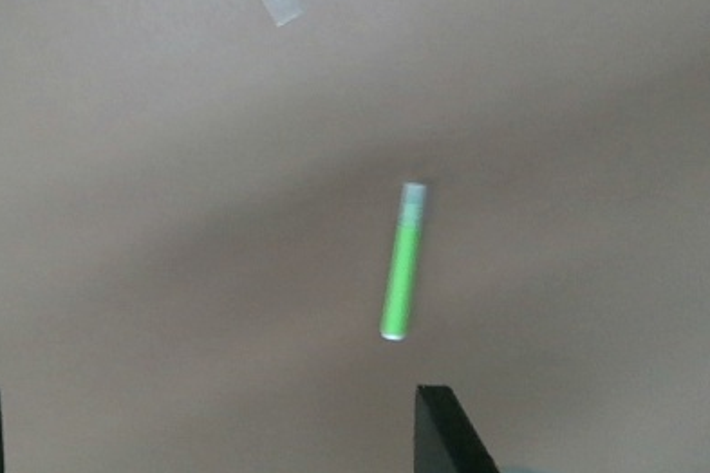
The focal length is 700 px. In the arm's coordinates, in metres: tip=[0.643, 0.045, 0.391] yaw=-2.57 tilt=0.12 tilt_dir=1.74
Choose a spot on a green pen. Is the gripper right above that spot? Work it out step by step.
Green pen: at (400, 291)
Spot straight below the gripper: (265, 115)
Gap right in the picture ≈ 0.106 m
Gap up in the picture ≈ -0.144 m
Picture right, in the arm's axes = (cos(yaw), sin(yaw)) = (cos(-2.57), sin(-2.57)) = (-0.841, -0.541)
Picture up, in the arm's axes = (-sin(yaw), cos(yaw)) = (0.541, -0.841)
Move = gap right * picture right + gap up * picture up = 0.106 * (-0.841, -0.541) + (-0.144) * (0.541, -0.841) = (-0.167, 0.064) m
Target = tip + move = (0.643, 0.045) + (-0.167, 0.064) = (0.476, 0.109) m
Length of the move = sqrt((-0.167)^2 + 0.064^2) = 0.179 m
Lined up (within 0.02 m)? 0.179 >= 0.02, so no
